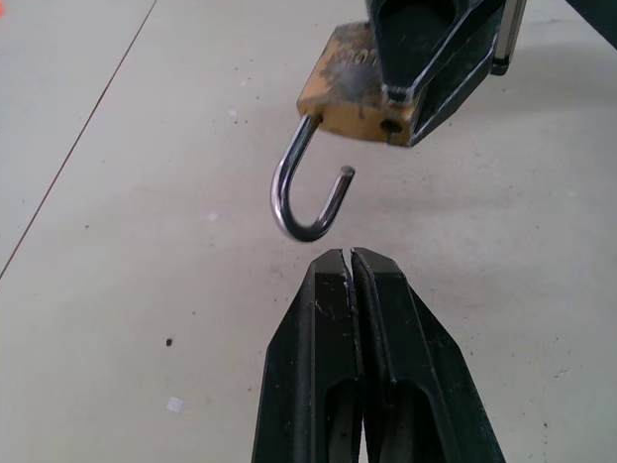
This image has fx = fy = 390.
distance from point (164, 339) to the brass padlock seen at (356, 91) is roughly 5 in
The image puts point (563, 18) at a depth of 12 in.
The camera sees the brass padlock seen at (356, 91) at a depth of 3 in.
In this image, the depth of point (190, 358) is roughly 6 in.
